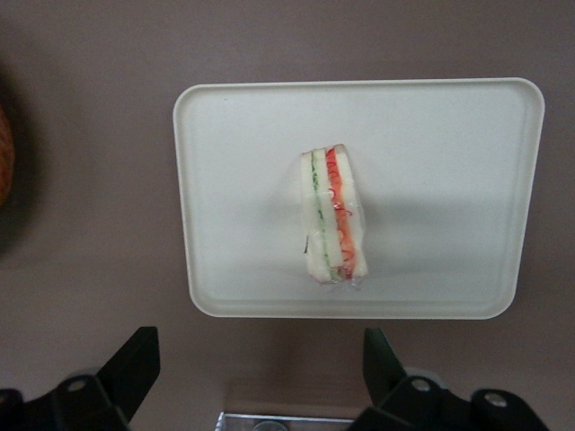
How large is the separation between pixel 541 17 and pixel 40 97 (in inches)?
20.45

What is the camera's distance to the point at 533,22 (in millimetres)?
335

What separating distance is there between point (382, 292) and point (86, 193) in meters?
0.367

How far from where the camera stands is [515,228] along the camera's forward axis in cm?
38.7

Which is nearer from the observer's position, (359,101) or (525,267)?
(359,101)

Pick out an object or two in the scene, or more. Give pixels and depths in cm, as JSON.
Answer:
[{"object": "tray", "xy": [432, 180], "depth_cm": 37.8}, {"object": "sandwich", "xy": [332, 215], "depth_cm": 32.7}]

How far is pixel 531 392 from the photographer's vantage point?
0.439 meters

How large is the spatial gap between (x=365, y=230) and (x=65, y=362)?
0.435 meters

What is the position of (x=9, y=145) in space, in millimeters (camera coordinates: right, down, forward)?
(-301, -81, 371)

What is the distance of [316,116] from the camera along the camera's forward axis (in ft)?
1.206

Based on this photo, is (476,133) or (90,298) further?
(90,298)

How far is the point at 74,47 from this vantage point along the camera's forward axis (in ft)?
1.198

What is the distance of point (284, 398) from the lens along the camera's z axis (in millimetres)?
463

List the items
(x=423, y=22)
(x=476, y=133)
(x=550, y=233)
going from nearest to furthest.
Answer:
(x=423, y=22)
(x=476, y=133)
(x=550, y=233)

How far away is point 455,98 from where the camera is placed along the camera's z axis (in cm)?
35.5

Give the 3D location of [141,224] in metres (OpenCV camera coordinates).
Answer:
(-0.176, 0.004, 0.412)

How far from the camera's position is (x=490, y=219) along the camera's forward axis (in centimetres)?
38.6

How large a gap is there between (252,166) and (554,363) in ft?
1.439
